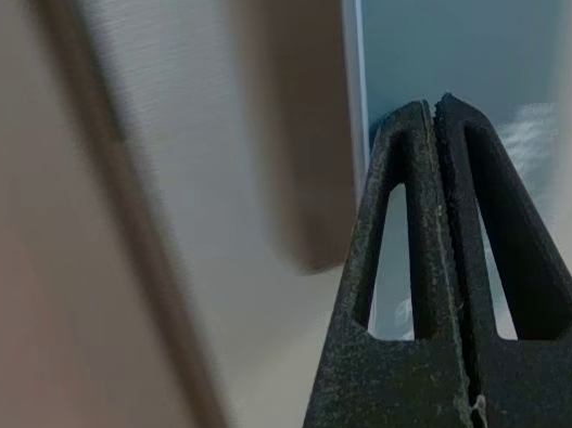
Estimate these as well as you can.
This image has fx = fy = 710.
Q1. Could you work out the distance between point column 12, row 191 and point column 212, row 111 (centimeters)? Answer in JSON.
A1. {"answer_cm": 8.8}

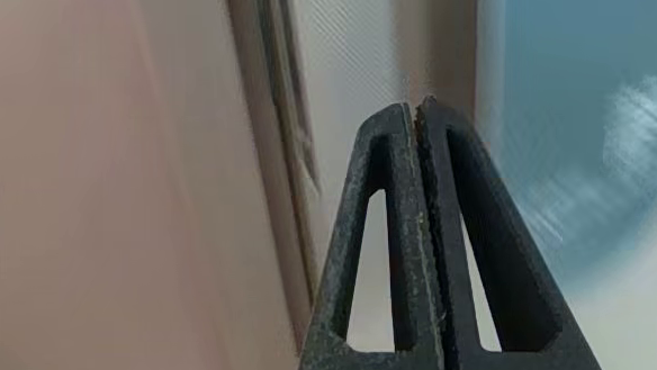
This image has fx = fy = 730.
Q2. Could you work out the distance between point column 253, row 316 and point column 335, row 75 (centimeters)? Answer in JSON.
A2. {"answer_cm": 16.2}

